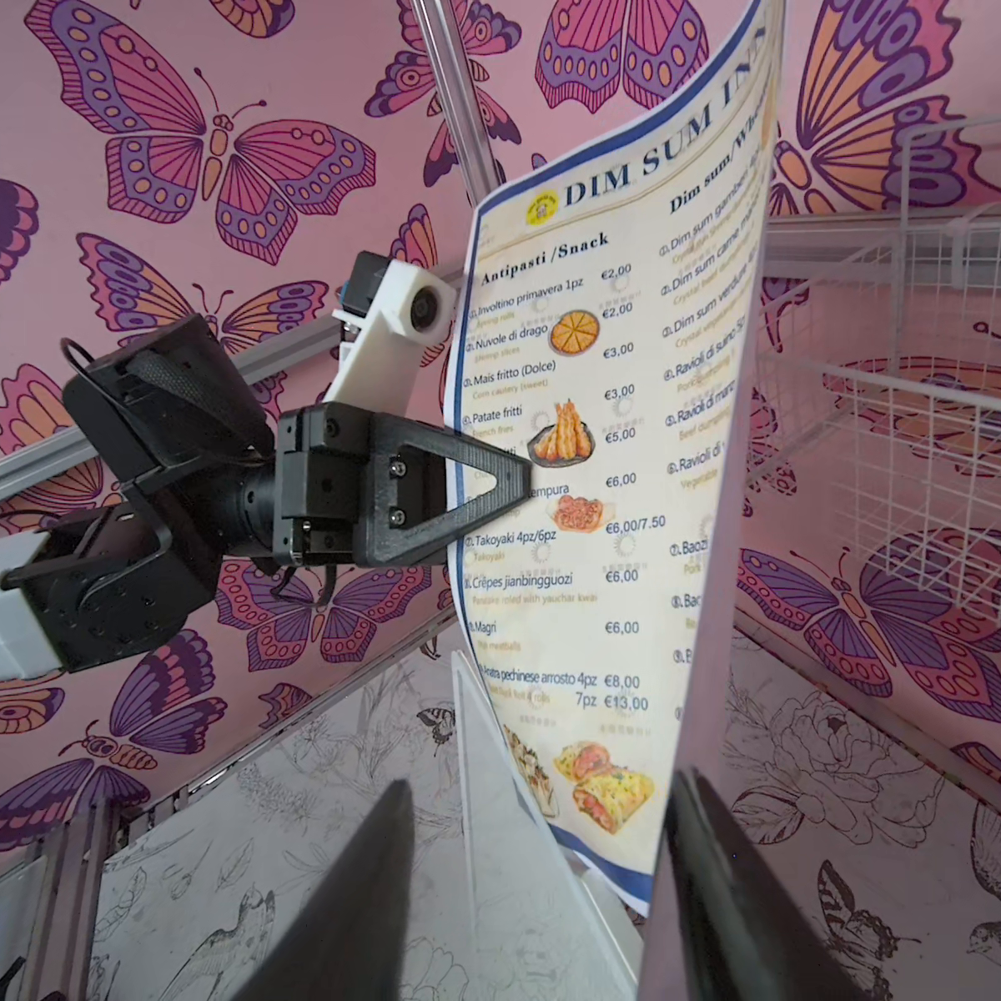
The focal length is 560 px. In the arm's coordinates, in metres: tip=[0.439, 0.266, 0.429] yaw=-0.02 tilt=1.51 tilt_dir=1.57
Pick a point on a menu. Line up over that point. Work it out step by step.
Menu: at (605, 321)
Going straight down, the gripper lands: below the image
Error right in the image ≈ 0.030 m
Error up in the image ≈ 0.184 m
Image right, in the arm's axes = (cos(yaw), sin(yaw)) = (cos(-0.02), sin(-0.02)) = (1.000, -0.020)
Image up, in the arm's axes = (-sin(yaw), cos(yaw)) = (0.020, 1.000)
Move = error right × image right + error up × image up = 0.030 × (1.000, -0.020) + 0.184 × (0.020, 1.000) = (0.034, 0.183) m
New position = tip + move = (0.439, 0.266) + (0.034, 0.183) = (0.473, 0.449) m
Distance to move = √(0.034² + 0.183²) = 0.186 m
Lined up already (within 0.02 m)? 0.186 ≥ 0.02, so no
